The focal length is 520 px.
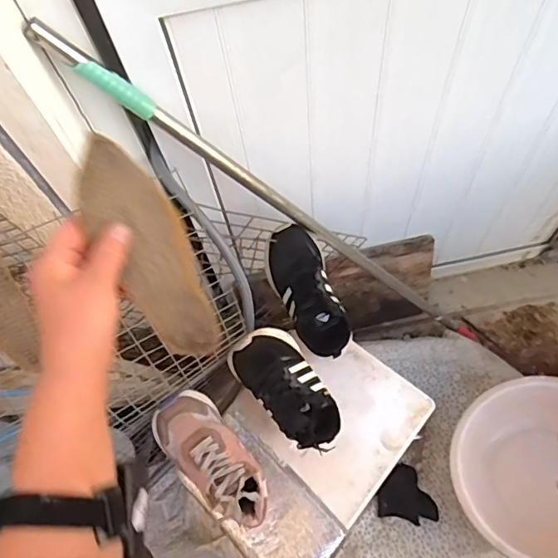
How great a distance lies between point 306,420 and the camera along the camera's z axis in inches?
31.44

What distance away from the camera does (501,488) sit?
0.988 m

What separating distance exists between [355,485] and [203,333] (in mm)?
508

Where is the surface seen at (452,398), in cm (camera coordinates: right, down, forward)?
(37.3, 25.5, 111.8)

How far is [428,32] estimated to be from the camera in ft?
2.151

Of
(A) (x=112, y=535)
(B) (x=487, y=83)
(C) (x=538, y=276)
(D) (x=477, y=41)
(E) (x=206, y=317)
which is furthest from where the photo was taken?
(C) (x=538, y=276)

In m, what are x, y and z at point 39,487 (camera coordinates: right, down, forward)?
(-0.149, 0.129, 0.325)

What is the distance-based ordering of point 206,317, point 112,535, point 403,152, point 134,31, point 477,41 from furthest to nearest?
point 403,152 → point 477,41 → point 134,31 → point 206,317 → point 112,535

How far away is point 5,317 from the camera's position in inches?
20.54

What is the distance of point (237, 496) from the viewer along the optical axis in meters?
0.756

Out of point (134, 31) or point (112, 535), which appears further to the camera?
point (134, 31)

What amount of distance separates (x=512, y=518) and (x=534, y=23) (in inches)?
32.92

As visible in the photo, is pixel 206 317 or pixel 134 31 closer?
pixel 206 317

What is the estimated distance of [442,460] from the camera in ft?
3.523

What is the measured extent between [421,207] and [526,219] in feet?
1.024

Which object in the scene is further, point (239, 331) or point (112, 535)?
point (239, 331)

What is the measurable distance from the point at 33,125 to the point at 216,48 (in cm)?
22.5

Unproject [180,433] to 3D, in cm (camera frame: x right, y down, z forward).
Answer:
(-13.9, 21.8, 73.9)

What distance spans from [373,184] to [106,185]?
0.630 metres

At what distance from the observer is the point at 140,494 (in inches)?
15.81

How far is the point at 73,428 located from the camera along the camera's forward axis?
0.349 meters

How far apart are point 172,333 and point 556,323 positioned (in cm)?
120.1

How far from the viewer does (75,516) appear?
334 mm
